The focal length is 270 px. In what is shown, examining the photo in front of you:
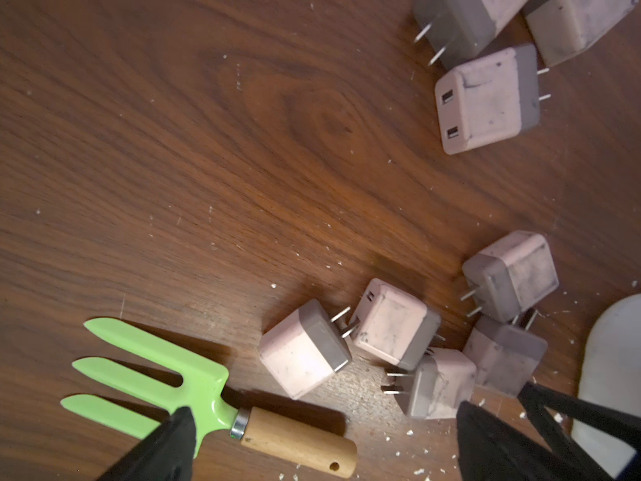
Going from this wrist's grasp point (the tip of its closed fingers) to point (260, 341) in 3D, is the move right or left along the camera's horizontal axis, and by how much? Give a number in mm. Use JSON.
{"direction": "left", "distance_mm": 39}

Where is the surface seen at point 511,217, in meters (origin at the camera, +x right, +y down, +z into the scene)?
(0.137, -0.015, 0.192)

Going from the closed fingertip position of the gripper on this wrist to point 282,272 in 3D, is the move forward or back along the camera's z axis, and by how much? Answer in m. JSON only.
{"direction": "forward", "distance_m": 0.083}

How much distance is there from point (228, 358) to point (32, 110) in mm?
166

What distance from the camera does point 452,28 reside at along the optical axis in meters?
0.144

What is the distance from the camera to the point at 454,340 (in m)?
0.202

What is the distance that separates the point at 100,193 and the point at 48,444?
0.157 meters

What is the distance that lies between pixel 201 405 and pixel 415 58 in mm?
239

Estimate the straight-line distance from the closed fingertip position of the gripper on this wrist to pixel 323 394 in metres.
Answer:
0.113

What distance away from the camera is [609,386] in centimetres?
20.9

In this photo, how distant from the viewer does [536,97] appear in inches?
5.91

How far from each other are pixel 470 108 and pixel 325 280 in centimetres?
12.4

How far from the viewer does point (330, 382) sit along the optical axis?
19.3cm

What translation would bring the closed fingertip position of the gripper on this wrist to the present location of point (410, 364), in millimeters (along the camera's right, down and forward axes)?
(57, 19, 77)

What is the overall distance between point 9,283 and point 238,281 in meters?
0.125

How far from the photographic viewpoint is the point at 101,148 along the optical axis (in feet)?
0.494

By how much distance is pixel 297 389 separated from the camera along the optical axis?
0.161m

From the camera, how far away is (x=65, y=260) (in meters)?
0.155

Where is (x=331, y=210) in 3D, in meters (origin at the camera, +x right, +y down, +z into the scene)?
(0.007, -0.017, 0.174)

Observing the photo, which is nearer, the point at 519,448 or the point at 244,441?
the point at 519,448

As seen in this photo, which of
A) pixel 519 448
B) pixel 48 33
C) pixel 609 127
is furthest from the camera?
pixel 609 127

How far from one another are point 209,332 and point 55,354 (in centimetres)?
9.0

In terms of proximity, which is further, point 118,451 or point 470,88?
point 118,451

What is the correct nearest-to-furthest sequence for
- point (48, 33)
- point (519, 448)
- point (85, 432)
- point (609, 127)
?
point (519, 448) → point (48, 33) → point (85, 432) → point (609, 127)

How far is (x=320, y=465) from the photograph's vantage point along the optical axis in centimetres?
17.4

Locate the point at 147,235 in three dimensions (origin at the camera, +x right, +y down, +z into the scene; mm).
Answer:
(-102, -2, 160)
